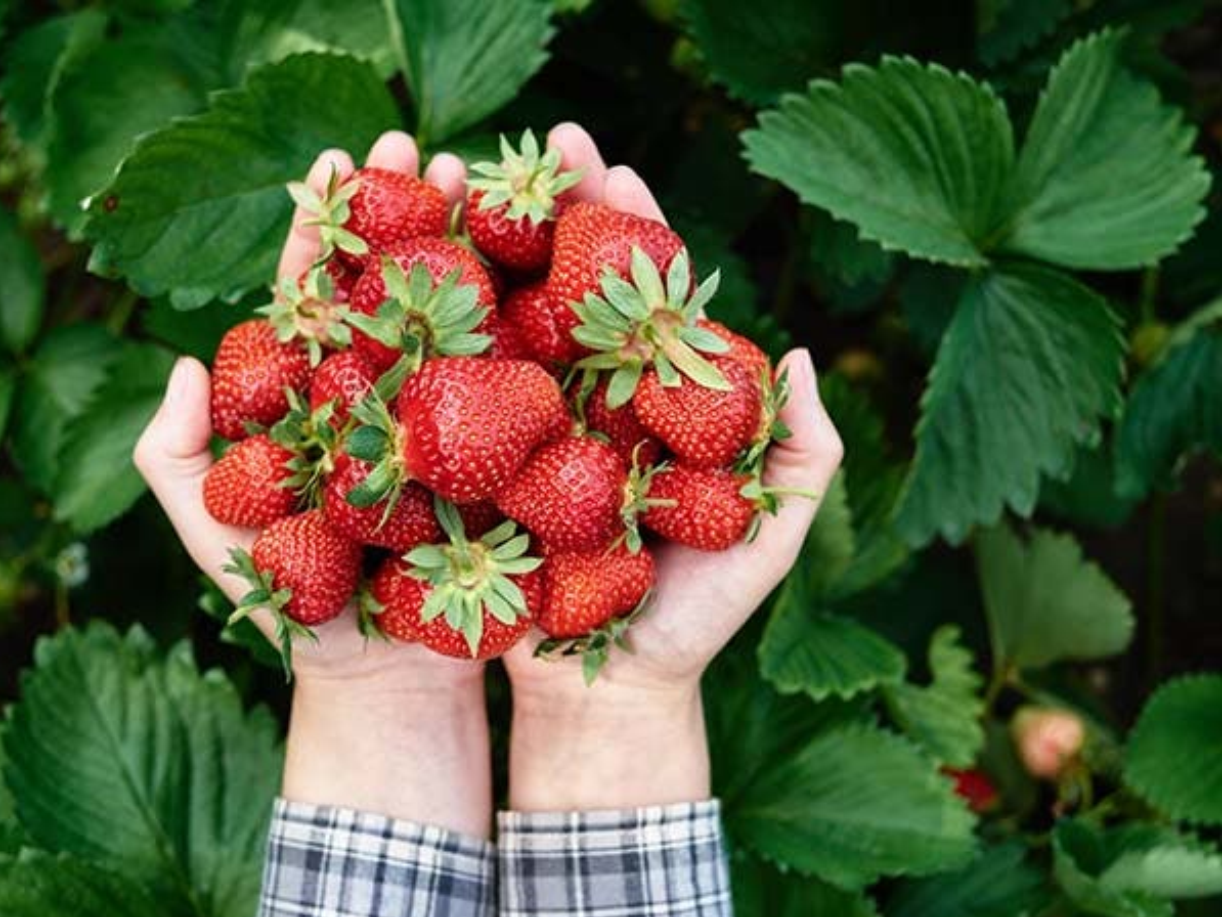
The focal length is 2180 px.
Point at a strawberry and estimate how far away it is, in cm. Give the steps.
Position in the image: (461, 590)
Edges: (377, 602), (541, 580)
Span in the image = sqrt((541 - 377)**2 + (602 - 580)**2) = 165 px
Real span ~ 4.7 cm
Depth = focal length * real span / span in the image = 2180 * 4.7 / 165 = 62.1 cm
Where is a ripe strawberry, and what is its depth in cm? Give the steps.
Position in the image: (297, 576)
Edges: (275, 635), (330, 525)
Span in the image = sqrt((330 - 275)**2 + (635 - 525)**2) = 123 px
Real span ~ 3.6 cm
Depth = focal length * real span / span in the image = 2180 * 3.6 / 123 = 63.8 cm
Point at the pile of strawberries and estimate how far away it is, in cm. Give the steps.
Position in the image: (486, 416)
Edges: (211, 469), (768, 375)
Span in the image = sqrt((768 - 211)**2 + (469 - 375)**2) = 565 px
Real span ~ 16.3 cm
Depth = focal length * real span / span in the image = 2180 * 16.3 / 565 = 62.9 cm
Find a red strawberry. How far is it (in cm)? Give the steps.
Position in the image: (422, 301)
Edges: (353, 334), (488, 275)
Span in the image = sqrt((488 - 353)**2 + (334 - 275)**2) = 147 px
Real span ~ 4.2 cm
Depth = focal length * real span / span in the image = 2180 * 4.2 / 147 = 62.3 cm
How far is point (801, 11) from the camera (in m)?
0.785
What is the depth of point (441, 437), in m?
0.601
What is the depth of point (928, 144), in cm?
73.4
